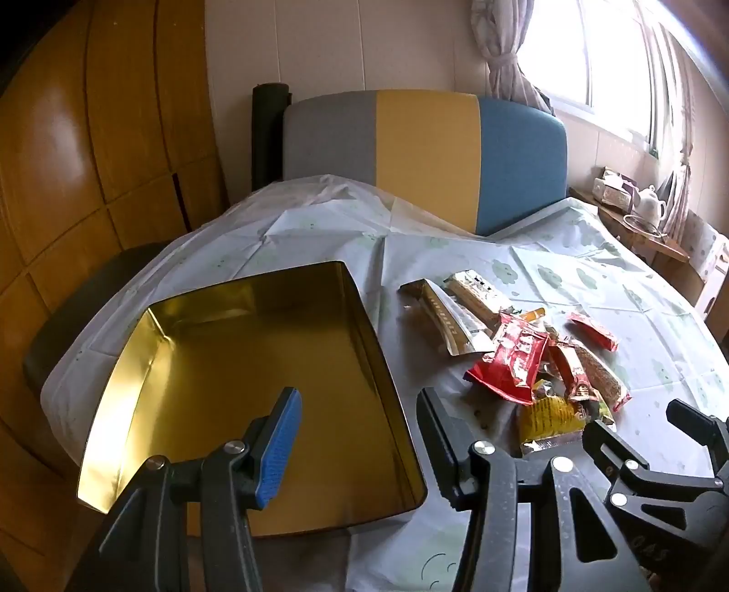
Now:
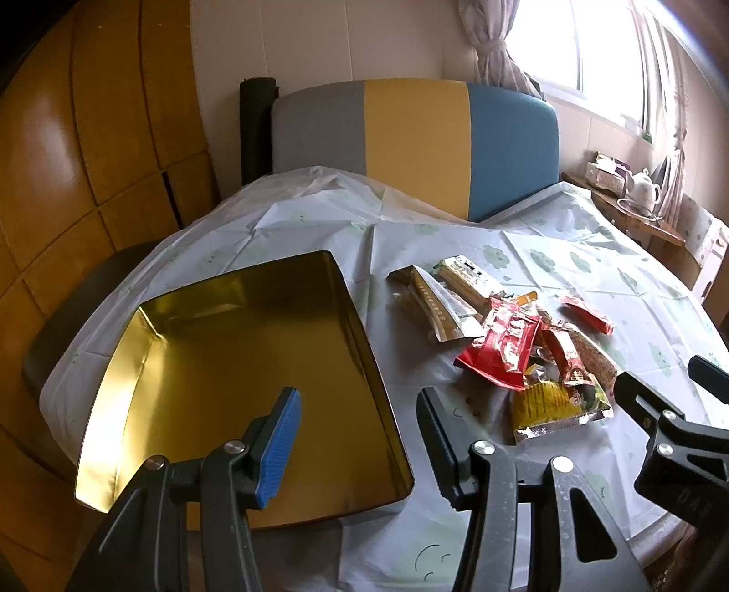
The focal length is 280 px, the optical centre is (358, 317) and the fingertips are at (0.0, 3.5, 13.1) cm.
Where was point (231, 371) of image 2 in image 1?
[239, 377]
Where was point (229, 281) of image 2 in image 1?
[239, 287]
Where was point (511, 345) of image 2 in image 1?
[520, 360]
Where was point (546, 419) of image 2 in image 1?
[551, 432]
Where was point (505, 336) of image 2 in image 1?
[514, 351]
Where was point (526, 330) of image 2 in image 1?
[535, 346]
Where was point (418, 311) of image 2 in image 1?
[428, 325]
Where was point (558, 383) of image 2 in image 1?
[564, 398]
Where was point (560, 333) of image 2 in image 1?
[567, 349]
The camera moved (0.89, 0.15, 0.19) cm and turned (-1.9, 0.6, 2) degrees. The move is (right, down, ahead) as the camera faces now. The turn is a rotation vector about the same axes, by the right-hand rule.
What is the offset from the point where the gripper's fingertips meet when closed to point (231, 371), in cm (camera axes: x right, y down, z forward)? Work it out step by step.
In image 1: (239, 377)
Lens distortion: small
Corrected for the turn = (239, 377) rotated by (1.9, -0.6, -2) degrees = (238, 372)
Parallax in x = 238 - 231 = 7 px, too small to triangulate
Depth by eye ~ 26.5 cm
Right of the camera ~ -13.1 cm
Down from the camera ~ 5.6 cm
From the fingertips = (right, down, depth) - fingertips = (-13.1, 5.6, 26.5) - (0.0, 3.5, 13.1) = (-13.1, 2.1, 13.4) cm
Between the fingers? no
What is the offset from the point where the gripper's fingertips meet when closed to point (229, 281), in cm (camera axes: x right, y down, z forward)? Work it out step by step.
In image 1: (239, 287)
Lens distortion: small
Corrected for the turn = (239, 287) rotated by (1.9, -0.6, -2) degrees = (234, 282)
Parallax in x = 234 - 229 = 5 px, too small to triangulate
Depth by eye ~ 31.8 cm
Right of the camera ~ -15.9 cm
Down from the camera ~ -4.4 cm
From the fingertips = (right, down, depth) - fingertips = (-15.9, -4.4, 31.8) - (0.0, 3.5, 13.1) = (-15.9, -7.9, 18.7) cm
Between the fingers? no
